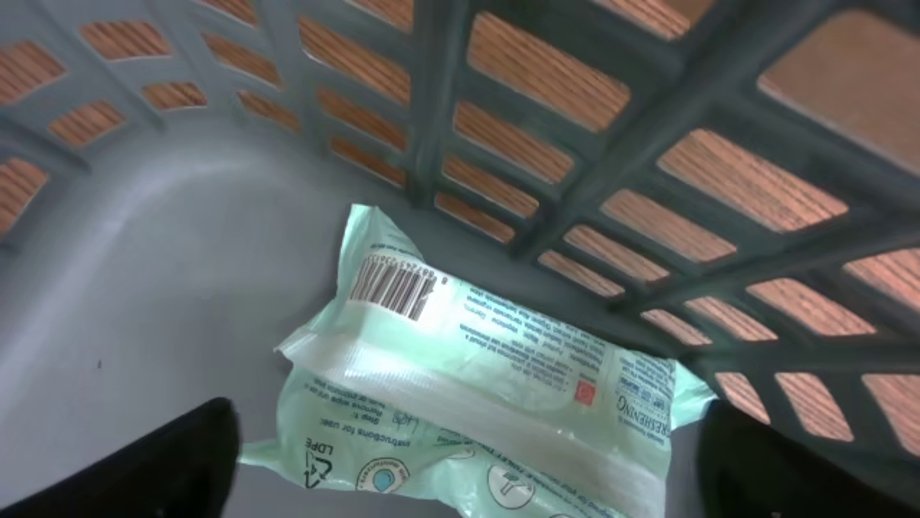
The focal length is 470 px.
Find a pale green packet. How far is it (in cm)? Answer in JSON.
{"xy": [569, 402], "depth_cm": 12.2}
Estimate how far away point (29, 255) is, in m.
0.138
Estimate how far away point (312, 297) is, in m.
0.155
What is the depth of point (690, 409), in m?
0.142
